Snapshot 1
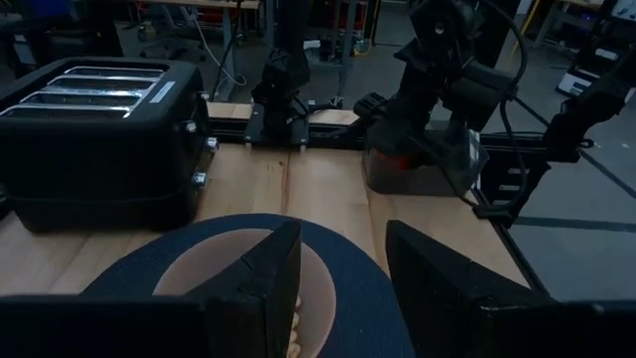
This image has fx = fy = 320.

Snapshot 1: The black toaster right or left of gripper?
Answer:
Left.
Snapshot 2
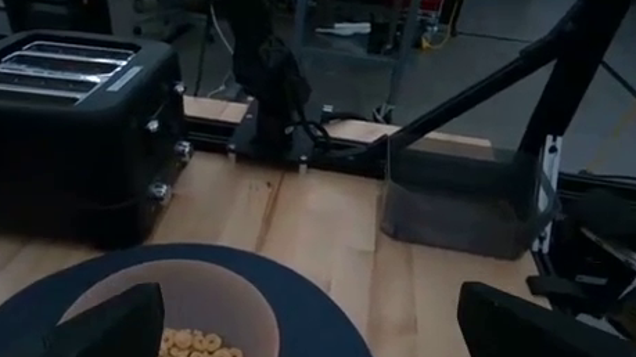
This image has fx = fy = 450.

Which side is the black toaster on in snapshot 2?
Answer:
Left.
